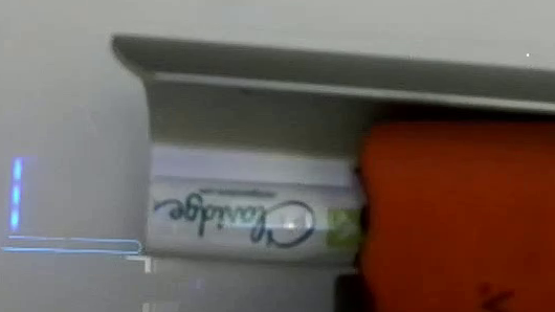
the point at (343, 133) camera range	16.3 centimetres
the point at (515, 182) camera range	14.4 centimetres
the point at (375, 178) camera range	14.8 centimetres
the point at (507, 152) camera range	14.5 centimetres
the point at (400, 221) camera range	14.5 centimetres
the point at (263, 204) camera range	17.3 centimetres
